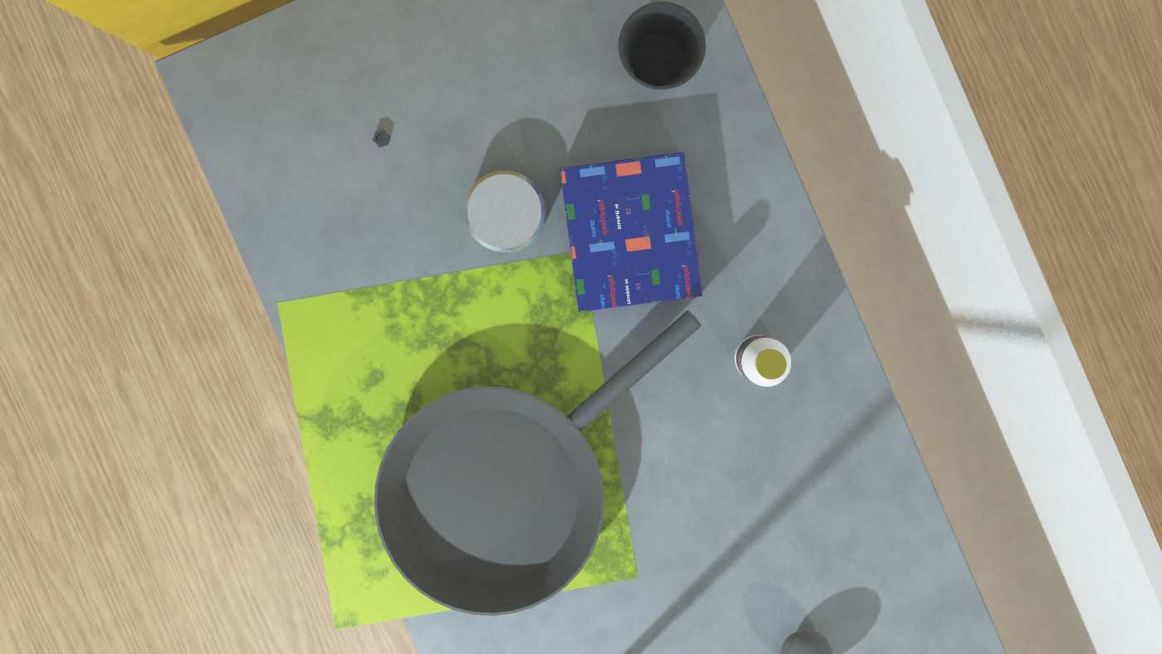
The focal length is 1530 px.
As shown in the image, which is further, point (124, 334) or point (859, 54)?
point (124, 334)

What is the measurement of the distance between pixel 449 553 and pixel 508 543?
0.06 metres

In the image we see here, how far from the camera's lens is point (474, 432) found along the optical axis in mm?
1630

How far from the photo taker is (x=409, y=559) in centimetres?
161.0

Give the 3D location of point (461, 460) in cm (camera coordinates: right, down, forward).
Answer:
(-12.8, 14.2, 163.1)

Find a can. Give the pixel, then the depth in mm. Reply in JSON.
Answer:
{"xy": [505, 211], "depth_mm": 1591}

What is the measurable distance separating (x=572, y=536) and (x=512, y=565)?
2.83 inches

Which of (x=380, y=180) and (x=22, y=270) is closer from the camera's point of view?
(x=380, y=180)

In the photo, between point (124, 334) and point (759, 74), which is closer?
point (759, 74)

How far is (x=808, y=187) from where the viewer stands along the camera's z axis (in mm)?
2244

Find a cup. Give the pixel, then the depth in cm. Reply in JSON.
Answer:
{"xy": [661, 45], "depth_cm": 161.6}

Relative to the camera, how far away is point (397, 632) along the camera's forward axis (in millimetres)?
2492

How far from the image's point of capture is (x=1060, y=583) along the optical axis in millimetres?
1731

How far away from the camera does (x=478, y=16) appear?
1.62 m

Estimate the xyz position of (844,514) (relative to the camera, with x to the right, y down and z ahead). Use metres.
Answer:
(0.282, 0.200, 1.636)

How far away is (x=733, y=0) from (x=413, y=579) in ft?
3.35

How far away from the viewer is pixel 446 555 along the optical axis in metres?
1.63

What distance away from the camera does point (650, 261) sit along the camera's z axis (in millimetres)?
1591

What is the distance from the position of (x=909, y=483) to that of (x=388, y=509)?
55.5 cm
